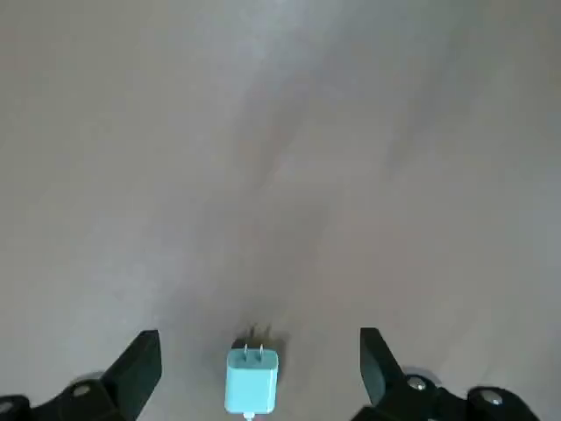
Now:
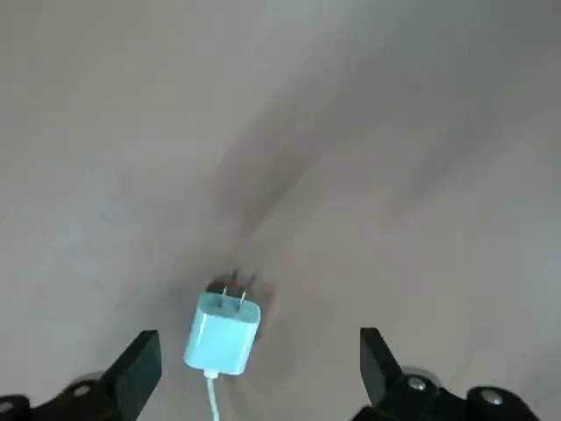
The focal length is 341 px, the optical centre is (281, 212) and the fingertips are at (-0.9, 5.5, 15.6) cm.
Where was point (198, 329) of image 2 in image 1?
[231, 382]
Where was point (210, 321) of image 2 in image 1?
[239, 373]
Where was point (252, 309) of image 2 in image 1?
[271, 356]
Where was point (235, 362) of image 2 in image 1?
[265, 403]
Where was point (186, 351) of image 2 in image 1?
[225, 401]
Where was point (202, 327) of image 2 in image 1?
[234, 379]
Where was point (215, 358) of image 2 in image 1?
[248, 402]
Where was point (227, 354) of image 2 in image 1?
[257, 397]
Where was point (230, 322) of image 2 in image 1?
[255, 371]
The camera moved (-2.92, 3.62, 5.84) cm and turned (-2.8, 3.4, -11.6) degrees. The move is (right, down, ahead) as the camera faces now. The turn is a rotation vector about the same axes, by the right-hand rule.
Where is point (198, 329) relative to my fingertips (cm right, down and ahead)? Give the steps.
Match in image 1: (231, 382)
Lens distortion: small
With the camera's turn undone = (231, 382) rotated by (2.8, -3.4, 11.6) degrees = (180, 349)
Shift in y = 349 - 329 = 20 px
Pixels from centre = 349 - 212 = 137 px
Depth = (focal length · move down - pixels from centre · move ahead) / shift = (341 · 3.62 - 137 · 5.84) / 20 = (1234.42 - 800.08) / 20 = 434.34 / 20 = 21.7 cm
Right of the camera = (x - centre x) · depth / focal length = (198 - 281) · 21.7 / 341 = -5.3 cm
Down from the camera = (y - centre y) · depth / focal length = (329 - 212) · 21.7 / 341 = 7.4 cm
Offset = (right, down, depth) - fingertips = (-5.3, 7.4, 21.7) - (-0.9, 5.5, 15.6) = (-4.4, 1.9, 6.1) cm
If I closed now, would that point be between the fingertips? no
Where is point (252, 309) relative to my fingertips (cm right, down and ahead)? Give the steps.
Match in image 1: (271, 356)
Lens distortion: small
With the camera's turn undone = (271, 356) rotated by (2.8, -3.4, 11.6) degrees = (224, 331)
Shift in x = 224 - 252 = -28 px
Pixels from centre = 224 - 281 = -57 px
Depth = (focal length · move right - pixels from centre · move ahead) / shift = (341 · (-2.92) - (-57) · 5.84) / (-28) = (-995.72 - (-332.88)) / (-28) = -662.84 / (-28) = 23.7 cm
Right of the camera = (x - centre x) · depth / focal length = (252 - 281) · 23.7 / 341 = -2.0 cm
Down from the camera = (y - centre y) · depth / focal length = (309 - 212) · 23.7 / 341 = 6.7 cm
Offset = (right, down, depth) - fingertips = (-2.0, 6.7, 23.7) - (-0.9, 5.5, 15.6) = (-1.1, 1.2, 8.1) cm
If I closed now, would that point be between the fingertips? no
